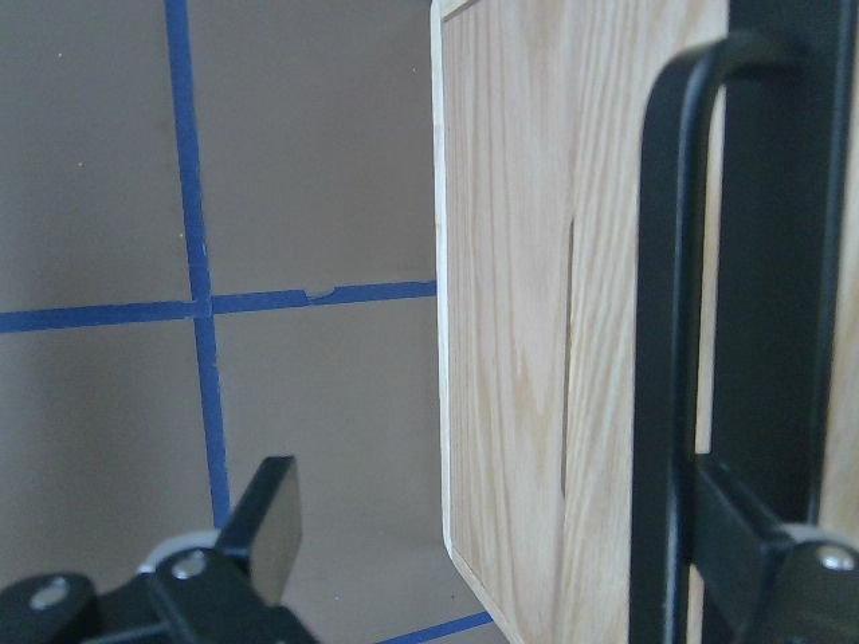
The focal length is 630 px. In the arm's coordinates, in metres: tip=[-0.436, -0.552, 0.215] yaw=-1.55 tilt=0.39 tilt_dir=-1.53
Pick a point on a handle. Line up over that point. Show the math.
Handle: at (673, 191)
Spot straight below the gripper: (324, 322)
Offset right in the image: about 0.029 m
Offset up in the image: about 0.068 m
Image right, in the arm's axes = (cos(yaw), sin(yaw)) = (cos(-1.55), sin(-1.55)) = (0.021, -1.000)
Image up, in the arm's axes = (-sin(yaw), cos(yaw)) = (1.000, 0.021)
Move = offset right * image right + offset up * image up = 0.029 * (0.021, -1.000) + 0.068 * (1.000, 0.021) = (0.069, -0.028) m
Target = tip + move = (-0.436, -0.552) + (0.069, -0.028) = (-0.367, -0.580) m
Distance to move = sqrt(0.069^2 + (-0.028)^2) = 0.074 m
Lined up already (within 0.02 m)? 0.074 >= 0.02, so no
